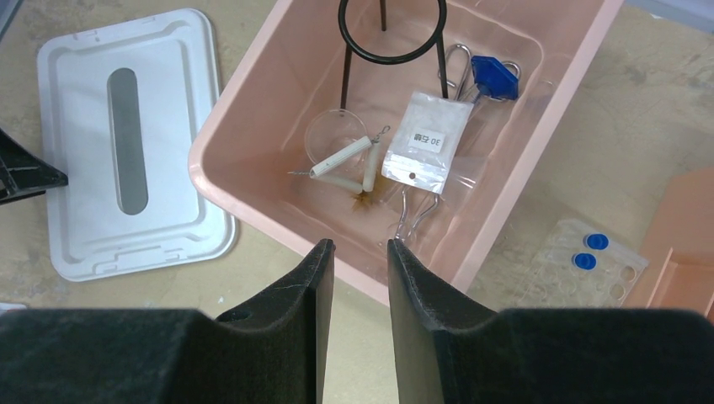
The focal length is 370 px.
The real width of the small white packet at (427, 136) is roughly 58 mm.
The estimated depth of the small white packet at (427, 136) from the camera is 333 mm.
The overall length of the small white packet at (427, 136) works out to 90 mm.
The distance between the lens and the pink plastic tub is 333 mm.
